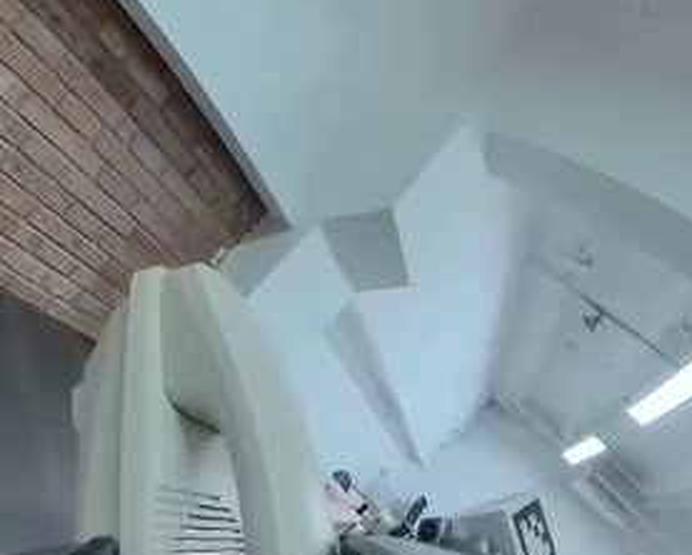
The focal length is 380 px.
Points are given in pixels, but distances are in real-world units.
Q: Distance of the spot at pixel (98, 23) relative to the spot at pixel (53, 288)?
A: approx 64.6 centimeters
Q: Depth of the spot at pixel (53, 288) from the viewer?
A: It's 77.3 centimeters away.
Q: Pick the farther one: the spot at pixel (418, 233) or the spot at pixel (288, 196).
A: The spot at pixel (418, 233) is deeper.
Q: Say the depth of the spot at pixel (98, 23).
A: 63.8 centimeters from the camera.
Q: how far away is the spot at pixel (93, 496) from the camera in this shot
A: Somewhere near 7.2 centimeters.
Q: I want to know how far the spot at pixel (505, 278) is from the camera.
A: About 308.3 centimeters.
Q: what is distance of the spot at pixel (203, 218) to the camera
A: About 105.9 centimeters.
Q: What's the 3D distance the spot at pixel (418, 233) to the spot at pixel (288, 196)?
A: 43.5 centimeters or so.
